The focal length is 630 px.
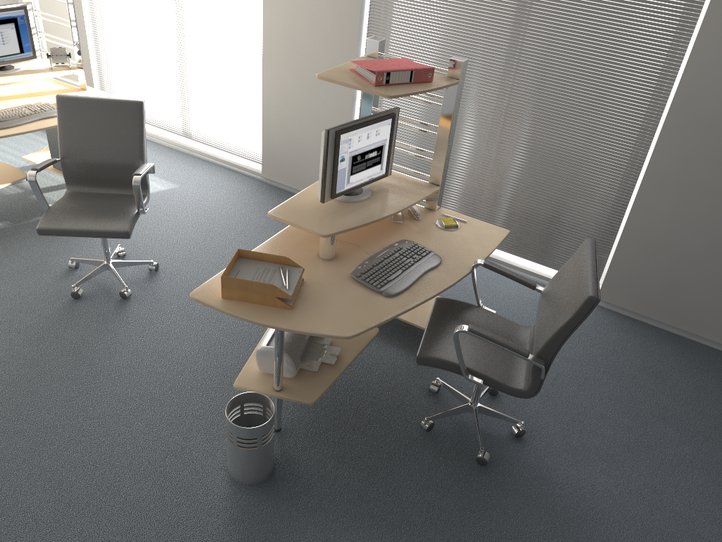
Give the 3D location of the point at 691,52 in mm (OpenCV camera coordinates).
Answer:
(1739, -1149, 3292)

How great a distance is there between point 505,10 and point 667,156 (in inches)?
50.2

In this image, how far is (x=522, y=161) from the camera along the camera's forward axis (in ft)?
13.4

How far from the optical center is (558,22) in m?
3.62

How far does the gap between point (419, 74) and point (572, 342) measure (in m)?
1.91

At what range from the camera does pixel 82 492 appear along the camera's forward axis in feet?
8.75

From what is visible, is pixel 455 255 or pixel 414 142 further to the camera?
pixel 414 142

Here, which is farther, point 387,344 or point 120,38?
point 120,38

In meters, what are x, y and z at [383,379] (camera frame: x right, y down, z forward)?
(0.12, 0.59, 3.41)

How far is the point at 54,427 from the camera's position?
9.64 feet

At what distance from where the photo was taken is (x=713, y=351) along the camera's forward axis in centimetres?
389

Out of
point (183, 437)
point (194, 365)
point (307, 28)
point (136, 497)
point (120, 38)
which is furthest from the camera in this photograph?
point (120, 38)

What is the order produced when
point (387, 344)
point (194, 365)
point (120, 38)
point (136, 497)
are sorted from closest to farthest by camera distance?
point (136, 497), point (194, 365), point (387, 344), point (120, 38)

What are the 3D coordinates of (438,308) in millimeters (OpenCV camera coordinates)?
(384, 183, 3086)

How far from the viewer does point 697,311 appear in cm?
390

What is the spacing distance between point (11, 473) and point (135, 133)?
194 cm

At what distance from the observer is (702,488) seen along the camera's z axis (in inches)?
118

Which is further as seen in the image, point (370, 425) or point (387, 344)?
point (387, 344)

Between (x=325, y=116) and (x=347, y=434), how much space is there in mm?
2507

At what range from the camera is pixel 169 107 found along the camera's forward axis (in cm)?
551

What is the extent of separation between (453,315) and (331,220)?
2.46 feet

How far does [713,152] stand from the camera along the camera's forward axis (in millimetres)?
3451

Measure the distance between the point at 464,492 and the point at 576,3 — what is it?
271 cm
